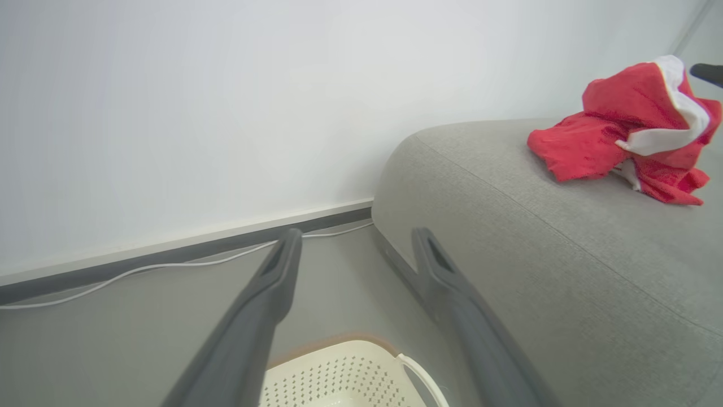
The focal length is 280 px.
Estimate how far from the lens the point at [147, 221] is. Use mm.
Answer:
543
Estimate how far from the lens the point at [342, 206] is. Use mm.
Answer:
790
Estimate how far from the lens the point at [143, 212] is. Use mm.
Answer:
528
